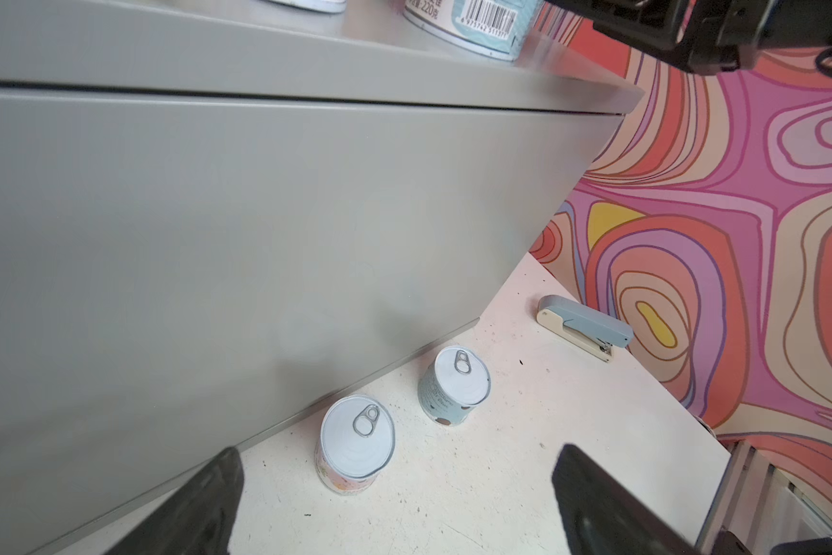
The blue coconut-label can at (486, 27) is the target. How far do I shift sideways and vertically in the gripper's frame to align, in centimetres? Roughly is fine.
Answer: 5 right and 12 up
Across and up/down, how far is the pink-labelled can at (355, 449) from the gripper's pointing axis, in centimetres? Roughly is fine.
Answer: 4 left and 18 down
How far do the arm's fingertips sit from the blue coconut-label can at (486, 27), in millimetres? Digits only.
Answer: 198
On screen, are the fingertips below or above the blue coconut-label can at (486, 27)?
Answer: below
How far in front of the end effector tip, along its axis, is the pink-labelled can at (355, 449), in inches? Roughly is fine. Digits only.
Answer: 6
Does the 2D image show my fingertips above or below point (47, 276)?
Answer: below
